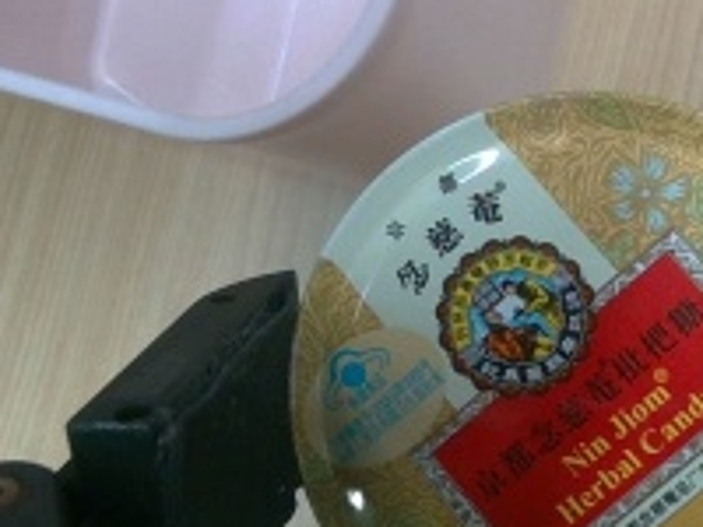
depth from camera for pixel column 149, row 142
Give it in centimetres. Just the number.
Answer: 26.2
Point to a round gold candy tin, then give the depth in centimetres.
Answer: column 588, row 395, 7.9cm
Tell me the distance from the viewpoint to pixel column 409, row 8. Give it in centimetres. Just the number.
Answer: 10.1
